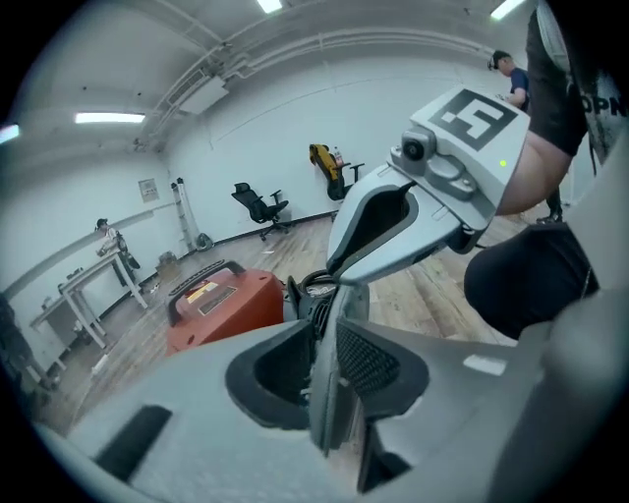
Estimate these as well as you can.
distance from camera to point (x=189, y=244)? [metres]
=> About 3.33 m
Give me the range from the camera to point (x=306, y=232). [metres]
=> About 2.09 m
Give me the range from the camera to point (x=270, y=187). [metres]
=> About 2.58 m
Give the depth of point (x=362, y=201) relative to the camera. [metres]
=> About 0.13 m
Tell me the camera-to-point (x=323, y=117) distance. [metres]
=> About 1.95 m
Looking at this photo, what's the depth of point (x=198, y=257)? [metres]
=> About 2.68 m
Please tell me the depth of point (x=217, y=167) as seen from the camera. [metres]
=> About 2.53 m
